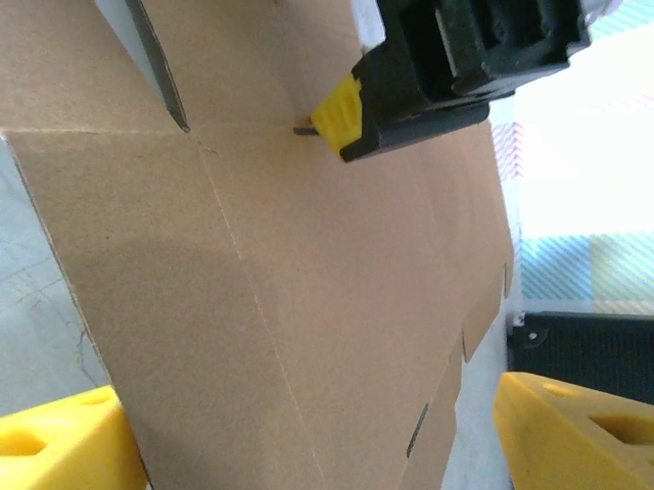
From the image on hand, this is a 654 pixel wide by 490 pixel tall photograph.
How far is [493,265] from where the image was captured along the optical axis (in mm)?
439

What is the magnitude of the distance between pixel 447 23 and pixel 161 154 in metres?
0.09

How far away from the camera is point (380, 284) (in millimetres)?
230

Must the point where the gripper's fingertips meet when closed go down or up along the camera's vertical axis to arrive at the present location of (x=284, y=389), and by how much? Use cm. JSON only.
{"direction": "down", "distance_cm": 2.1}

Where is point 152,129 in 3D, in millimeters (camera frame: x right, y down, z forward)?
(-53, -37, 124)

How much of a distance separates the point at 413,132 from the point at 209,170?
0.07 metres

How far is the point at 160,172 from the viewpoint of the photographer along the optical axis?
12.5 centimetres

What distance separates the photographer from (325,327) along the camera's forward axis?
184 mm

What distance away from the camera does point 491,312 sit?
42.3 centimetres

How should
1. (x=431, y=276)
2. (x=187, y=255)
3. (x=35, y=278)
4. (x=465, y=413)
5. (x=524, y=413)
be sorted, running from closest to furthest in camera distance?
1. (x=524, y=413)
2. (x=35, y=278)
3. (x=187, y=255)
4. (x=431, y=276)
5. (x=465, y=413)

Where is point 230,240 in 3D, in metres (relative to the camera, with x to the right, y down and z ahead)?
(-0.033, -0.002, 0.144)

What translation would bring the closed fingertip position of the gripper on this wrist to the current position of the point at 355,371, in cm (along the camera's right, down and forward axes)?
(1.5, 2.7, 10.8)

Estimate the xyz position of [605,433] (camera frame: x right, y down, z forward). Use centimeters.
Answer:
(4.5, 3.0, 6.4)

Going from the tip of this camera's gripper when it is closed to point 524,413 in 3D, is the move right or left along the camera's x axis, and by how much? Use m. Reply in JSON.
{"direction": "right", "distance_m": 0.040}

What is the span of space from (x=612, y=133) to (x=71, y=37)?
2.022ft

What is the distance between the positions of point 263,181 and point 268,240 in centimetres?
2.4

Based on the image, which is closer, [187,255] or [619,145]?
[187,255]

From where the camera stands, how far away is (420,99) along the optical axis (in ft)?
0.32

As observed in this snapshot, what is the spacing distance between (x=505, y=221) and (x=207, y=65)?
1.466 ft

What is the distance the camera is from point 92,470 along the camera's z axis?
6.7 centimetres

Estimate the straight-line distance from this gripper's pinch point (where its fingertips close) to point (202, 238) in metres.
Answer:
0.07

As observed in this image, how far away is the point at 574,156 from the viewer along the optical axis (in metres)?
0.55

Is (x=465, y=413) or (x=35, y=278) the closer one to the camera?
(x=35, y=278)

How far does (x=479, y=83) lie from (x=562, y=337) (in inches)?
16.68

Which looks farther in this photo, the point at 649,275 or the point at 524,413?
the point at 649,275

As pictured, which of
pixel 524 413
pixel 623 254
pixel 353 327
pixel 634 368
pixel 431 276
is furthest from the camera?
pixel 623 254

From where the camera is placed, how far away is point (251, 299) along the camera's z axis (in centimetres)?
15.0
